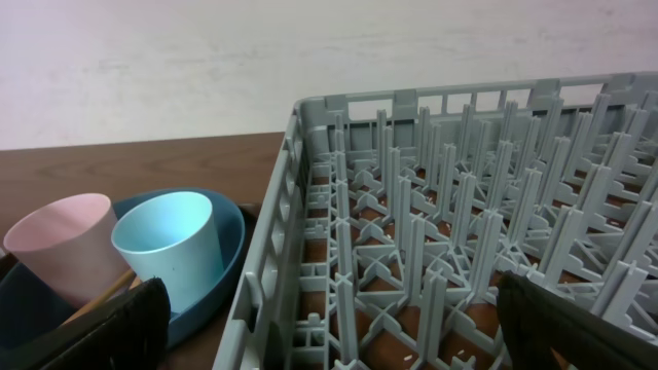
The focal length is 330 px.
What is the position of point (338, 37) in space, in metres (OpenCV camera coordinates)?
(0.020, -0.230, 0.525)

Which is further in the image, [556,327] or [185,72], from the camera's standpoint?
[185,72]

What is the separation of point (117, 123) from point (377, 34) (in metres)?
0.50

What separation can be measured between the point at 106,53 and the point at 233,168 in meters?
0.30

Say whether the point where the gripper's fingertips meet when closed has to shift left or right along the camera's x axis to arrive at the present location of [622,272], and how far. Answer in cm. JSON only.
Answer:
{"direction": "right", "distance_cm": 16.4}

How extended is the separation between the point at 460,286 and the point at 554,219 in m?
0.14

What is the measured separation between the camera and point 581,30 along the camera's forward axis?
0.50m

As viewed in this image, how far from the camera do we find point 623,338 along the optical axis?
0.06 meters

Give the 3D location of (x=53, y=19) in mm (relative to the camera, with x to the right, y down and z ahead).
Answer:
(-440, -267, 535)

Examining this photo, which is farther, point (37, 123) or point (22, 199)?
point (37, 123)

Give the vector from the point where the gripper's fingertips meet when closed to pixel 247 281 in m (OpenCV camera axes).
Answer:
(-0.045, 0.021, 0.096)

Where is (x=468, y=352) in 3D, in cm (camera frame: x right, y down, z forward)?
(10.2, 12.1, 23.7)

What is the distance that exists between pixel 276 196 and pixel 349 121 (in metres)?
0.23

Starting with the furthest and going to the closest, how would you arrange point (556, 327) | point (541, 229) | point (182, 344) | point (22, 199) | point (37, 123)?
1. point (37, 123)
2. point (22, 199)
3. point (541, 229)
4. point (182, 344)
5. point (556, 327)

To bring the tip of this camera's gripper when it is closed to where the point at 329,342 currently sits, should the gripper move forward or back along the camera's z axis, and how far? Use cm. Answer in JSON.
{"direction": "forward", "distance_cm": 14.8}

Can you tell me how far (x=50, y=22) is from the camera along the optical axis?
53.9 centimetres

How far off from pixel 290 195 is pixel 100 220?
0.15m

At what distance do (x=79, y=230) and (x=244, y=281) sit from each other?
20.9cm

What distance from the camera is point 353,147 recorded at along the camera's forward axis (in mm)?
475

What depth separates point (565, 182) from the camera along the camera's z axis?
0.39 metres

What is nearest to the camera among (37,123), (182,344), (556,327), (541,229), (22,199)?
(556,327)

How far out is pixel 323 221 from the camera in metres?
0.36

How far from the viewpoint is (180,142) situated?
619mm

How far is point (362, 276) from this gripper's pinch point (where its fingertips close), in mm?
211

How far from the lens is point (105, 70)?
0.57 meters

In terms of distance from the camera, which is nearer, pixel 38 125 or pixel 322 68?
pixel 322 68

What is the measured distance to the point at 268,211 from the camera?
241 mm
